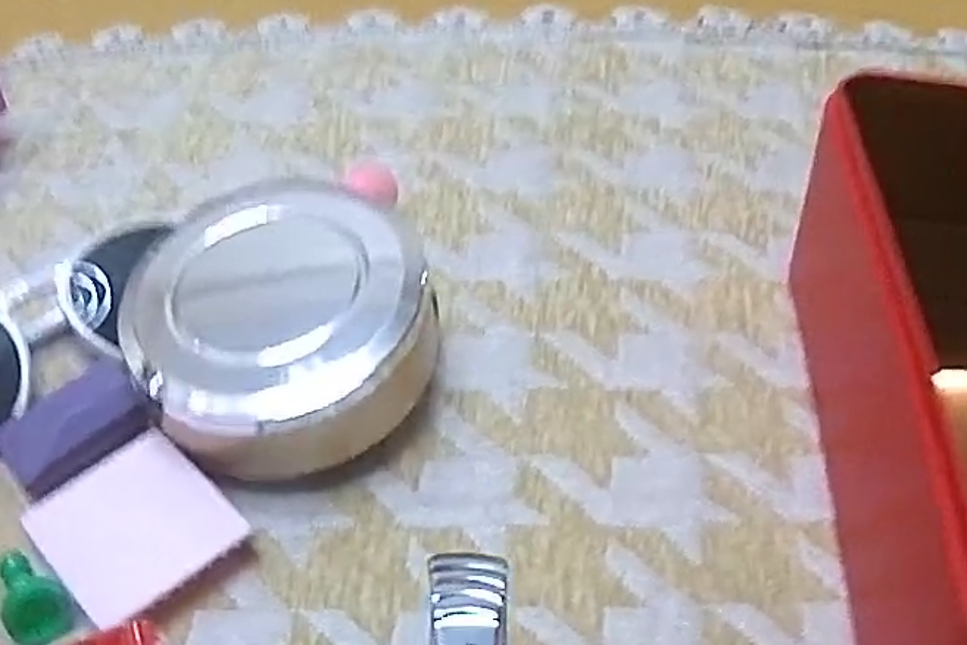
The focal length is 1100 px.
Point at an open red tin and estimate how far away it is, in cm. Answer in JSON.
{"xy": [936, 603], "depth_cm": 18.1}
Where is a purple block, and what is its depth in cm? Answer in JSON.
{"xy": [75, 433], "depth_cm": 25.6}
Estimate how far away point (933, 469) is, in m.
0.19
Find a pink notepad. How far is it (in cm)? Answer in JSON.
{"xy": [134, 529], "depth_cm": 24.1}
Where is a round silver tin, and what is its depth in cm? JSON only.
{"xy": [274, 345], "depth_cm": 24.7}
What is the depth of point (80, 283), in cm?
28.5
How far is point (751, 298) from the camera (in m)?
0.30
